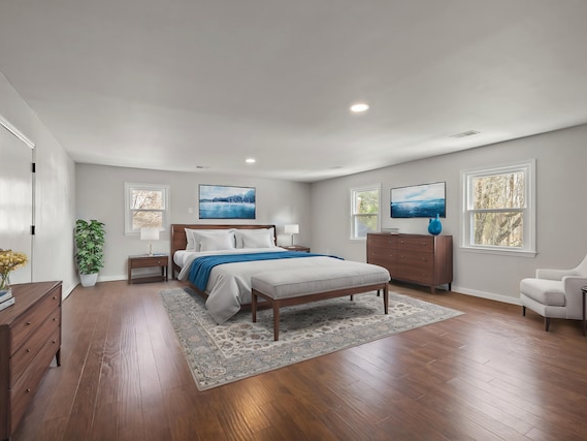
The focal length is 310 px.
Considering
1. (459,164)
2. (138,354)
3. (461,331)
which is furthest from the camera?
(459,164)

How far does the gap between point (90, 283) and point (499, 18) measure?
6606 mm

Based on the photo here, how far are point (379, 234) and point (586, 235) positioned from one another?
116 inches

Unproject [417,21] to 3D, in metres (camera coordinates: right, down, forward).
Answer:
(0.71, -1.14, 1.75)

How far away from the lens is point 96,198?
236 inches

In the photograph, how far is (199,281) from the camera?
14.2 feet

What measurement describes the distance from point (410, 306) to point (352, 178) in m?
3.74

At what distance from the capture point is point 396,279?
18.9ft

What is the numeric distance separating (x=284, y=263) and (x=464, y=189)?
10.4ft

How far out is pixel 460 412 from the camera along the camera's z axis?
1.90m

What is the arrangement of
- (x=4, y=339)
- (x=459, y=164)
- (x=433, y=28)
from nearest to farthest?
(x=4, y=339) → (x=433, y=28) → (x=459, y=164)

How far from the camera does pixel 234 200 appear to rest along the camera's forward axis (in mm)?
7425

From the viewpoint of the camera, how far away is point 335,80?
2480 mm

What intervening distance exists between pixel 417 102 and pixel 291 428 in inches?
113

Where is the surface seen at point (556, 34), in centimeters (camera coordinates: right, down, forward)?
(162, -115, 189)

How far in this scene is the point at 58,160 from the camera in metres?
4.30

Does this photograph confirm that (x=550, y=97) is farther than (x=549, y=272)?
No

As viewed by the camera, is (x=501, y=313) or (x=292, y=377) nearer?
(x=292, y=377)

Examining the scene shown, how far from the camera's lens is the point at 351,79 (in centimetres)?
246

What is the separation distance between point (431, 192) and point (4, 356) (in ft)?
18.5

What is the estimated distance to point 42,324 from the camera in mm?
2071

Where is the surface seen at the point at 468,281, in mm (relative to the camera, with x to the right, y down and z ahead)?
(2822, 980, 4936)
